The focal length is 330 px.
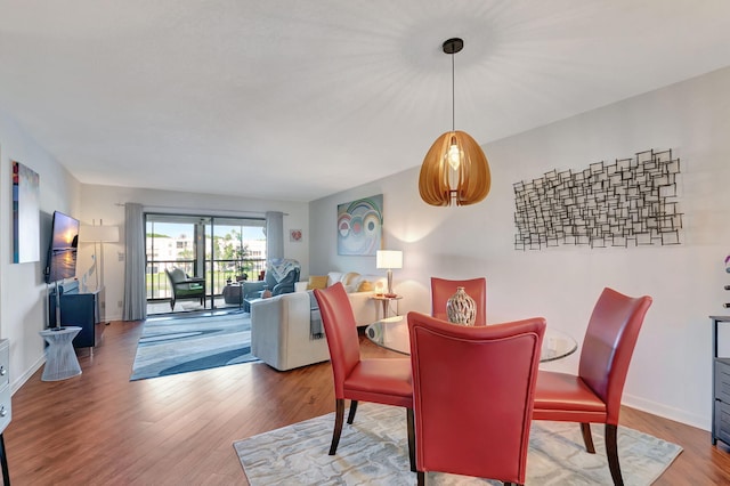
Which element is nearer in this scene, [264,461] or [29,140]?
[264,461]

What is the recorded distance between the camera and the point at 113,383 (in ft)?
10.2

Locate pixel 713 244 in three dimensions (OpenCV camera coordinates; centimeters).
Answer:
(241, 1, 230)

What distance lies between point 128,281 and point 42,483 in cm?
511

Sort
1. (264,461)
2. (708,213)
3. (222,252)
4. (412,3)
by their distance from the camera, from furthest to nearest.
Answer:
1. (222,252)
2. (708,213)
3. (264,461)
4. (412,3)

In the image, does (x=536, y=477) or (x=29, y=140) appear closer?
(x=536, y=477)

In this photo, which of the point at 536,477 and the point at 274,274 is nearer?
the point at 536,477

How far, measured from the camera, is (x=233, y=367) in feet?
11.6

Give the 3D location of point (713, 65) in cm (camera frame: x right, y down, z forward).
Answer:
(234, -119, 223)

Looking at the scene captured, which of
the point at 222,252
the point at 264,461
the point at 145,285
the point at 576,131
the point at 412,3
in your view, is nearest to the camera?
the point at 412,3

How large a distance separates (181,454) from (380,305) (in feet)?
10.6

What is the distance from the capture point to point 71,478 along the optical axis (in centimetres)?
179

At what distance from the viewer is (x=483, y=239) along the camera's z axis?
3807 mm

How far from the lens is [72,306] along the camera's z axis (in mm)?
4027

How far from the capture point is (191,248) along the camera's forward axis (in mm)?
7113

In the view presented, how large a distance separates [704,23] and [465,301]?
1971 millimetres

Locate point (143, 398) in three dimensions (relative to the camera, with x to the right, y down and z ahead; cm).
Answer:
(-186, 130, 279)

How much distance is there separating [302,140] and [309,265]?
4.80m

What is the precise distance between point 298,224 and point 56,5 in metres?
6.43

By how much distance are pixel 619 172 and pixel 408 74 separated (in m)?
1.92

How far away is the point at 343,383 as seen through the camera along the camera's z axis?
2002mm

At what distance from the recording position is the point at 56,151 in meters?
3.93

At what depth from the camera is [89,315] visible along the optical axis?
13.4 ft
